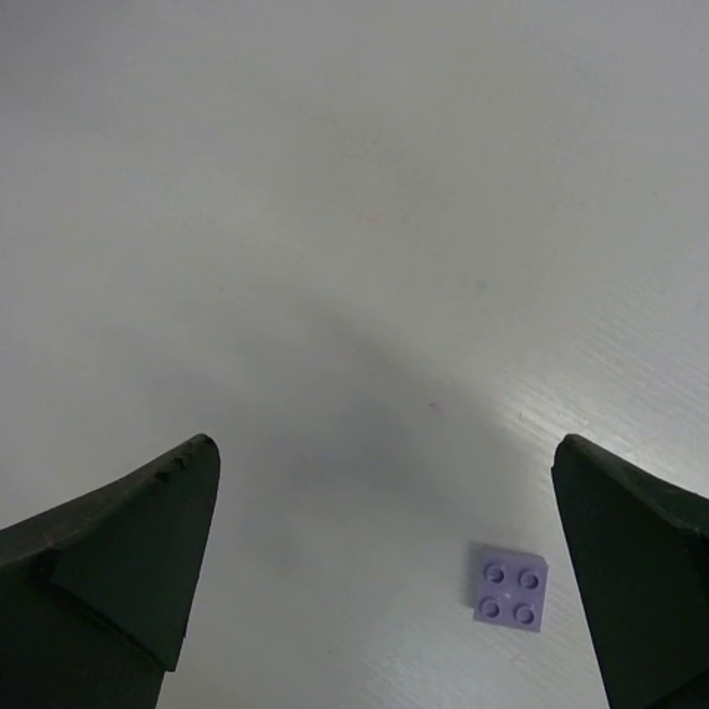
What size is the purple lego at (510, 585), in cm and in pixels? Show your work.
Physical size ≈ 3.6 cm
Edge pixels: (504, 625), (516, 552)
Size in pixels = √((516 − 504)² + (625 − 552)²) = 74 px
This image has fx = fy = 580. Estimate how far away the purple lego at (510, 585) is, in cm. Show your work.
Depth = focal length × physical size / size in pixels = 580 × 3.6 / 74 = 28.2 cm
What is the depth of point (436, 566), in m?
0.290
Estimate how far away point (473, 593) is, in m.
0.286
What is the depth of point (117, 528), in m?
0.092
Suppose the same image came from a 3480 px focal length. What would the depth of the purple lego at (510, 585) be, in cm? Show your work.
Depth = focal length × physical size / size in pixels = 3480 × 3.6 / 74 = 169.3 cm
